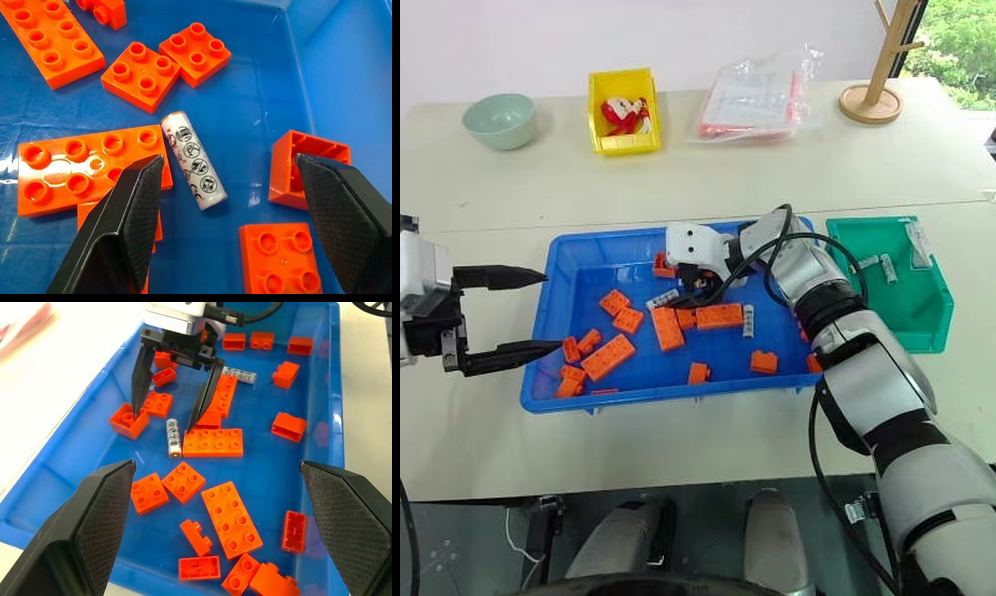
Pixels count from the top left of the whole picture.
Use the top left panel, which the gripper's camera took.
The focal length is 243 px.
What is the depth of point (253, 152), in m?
0.142
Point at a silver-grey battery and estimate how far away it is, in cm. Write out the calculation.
Position in the image: (193, 160)
Endpoints: (171, 113), (214, 205)
Size in pixels = √((214 - 171)² + (205 - 113)²) = 102 px
Actual size ≈ 5.3 cm
Depth = focal length × actual size / size in pixels = 243 × 5.3 / 102 = 12.6 cm
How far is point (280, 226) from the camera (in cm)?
11.2
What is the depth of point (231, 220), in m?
0.123
